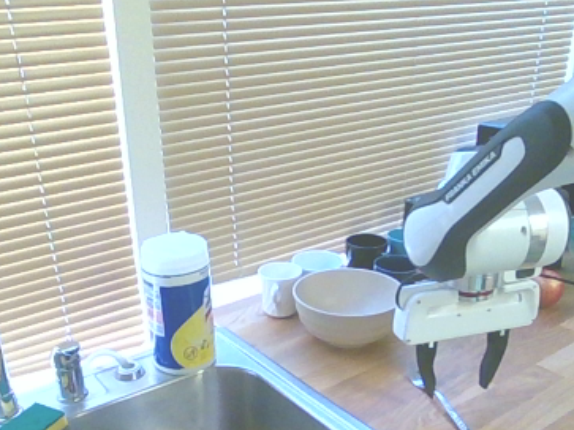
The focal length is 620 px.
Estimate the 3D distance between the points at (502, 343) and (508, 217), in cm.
27.3
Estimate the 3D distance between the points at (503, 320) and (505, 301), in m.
0.027
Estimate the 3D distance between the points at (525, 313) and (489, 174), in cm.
35.0
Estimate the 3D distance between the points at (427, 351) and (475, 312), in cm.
8.1
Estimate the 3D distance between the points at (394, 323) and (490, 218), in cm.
26.4
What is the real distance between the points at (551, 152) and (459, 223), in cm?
12.1
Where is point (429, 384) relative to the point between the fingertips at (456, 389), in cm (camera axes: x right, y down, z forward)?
-4.8, -1.2, -2.8
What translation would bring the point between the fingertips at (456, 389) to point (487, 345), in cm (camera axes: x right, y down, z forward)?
3.5, -6.6, -2.3
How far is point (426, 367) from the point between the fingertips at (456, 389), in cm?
7.9
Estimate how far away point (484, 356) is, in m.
0.880
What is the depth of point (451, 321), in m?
0.822
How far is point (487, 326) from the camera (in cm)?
83.7
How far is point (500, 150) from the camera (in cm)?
55.8
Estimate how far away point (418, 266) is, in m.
0.686
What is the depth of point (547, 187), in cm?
54.4
